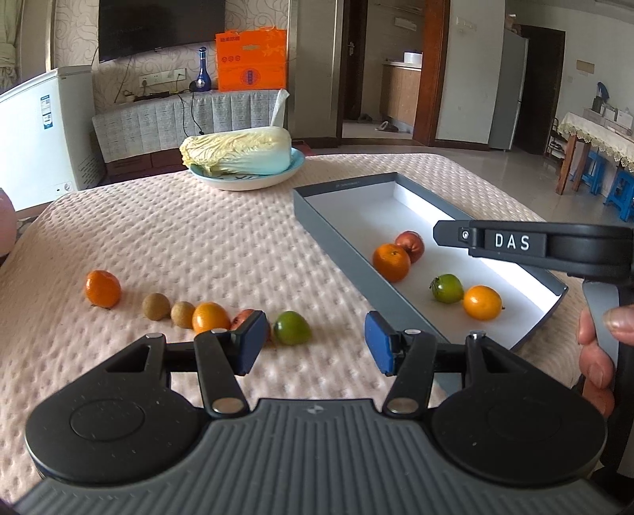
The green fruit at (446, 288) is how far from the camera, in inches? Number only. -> 9.9
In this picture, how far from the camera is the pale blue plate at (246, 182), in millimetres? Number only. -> 424
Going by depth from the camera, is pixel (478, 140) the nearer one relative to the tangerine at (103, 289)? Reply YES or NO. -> NO.
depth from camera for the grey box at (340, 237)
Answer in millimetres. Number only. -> 283
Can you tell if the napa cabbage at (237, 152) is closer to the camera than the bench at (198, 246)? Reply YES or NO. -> NO.
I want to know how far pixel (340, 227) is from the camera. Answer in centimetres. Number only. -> 37.0
